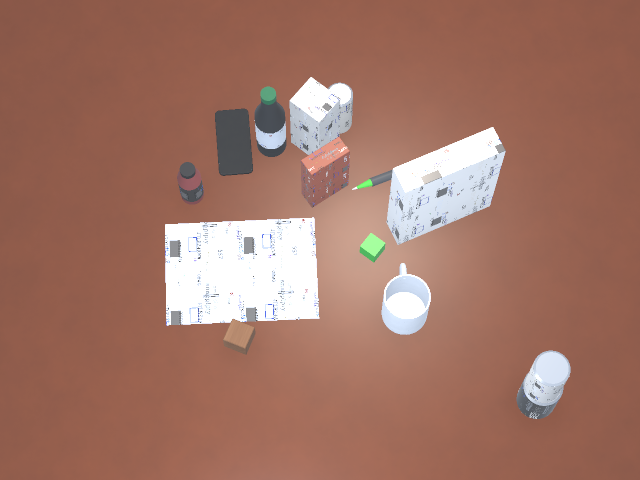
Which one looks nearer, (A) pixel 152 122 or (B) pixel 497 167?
(B) pixel 497 167

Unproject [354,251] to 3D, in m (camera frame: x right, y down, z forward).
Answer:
(0.068, 0.023, 3.021)

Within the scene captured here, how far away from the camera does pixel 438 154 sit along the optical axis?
2.793 m

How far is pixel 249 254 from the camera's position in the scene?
3.019m

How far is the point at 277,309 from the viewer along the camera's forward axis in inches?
117.29

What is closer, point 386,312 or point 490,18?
point 386,312

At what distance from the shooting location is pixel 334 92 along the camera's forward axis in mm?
2994

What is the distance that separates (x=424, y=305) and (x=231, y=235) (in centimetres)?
40.6

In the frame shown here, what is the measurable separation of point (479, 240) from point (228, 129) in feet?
1.820

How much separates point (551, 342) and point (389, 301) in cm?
32.3

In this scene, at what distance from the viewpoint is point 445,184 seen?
282.1 centimetres

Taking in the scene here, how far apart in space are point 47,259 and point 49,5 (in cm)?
56.7

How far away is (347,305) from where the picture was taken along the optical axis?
2982mm

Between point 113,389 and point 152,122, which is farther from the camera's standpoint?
point 152,122

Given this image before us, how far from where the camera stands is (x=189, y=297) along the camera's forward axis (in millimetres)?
2988

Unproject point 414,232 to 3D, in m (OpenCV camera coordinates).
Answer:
(0.185, -0.015, 2.999)

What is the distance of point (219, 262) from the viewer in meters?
3.013
